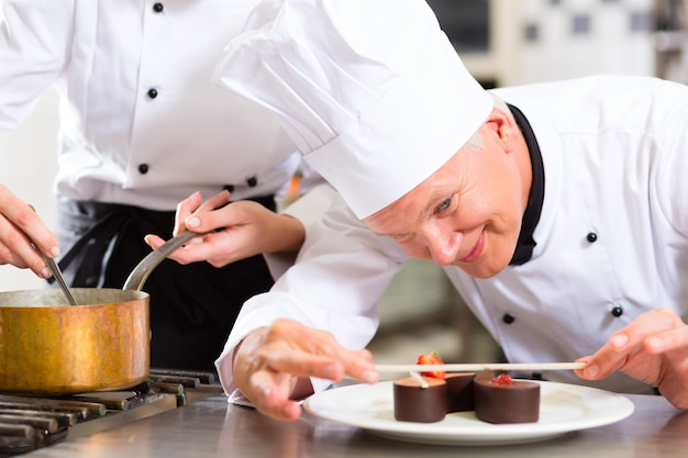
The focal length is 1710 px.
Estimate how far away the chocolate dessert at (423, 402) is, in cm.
161.8
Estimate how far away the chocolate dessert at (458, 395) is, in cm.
167.9
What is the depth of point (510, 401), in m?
1.602
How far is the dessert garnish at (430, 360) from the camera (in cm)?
168.6
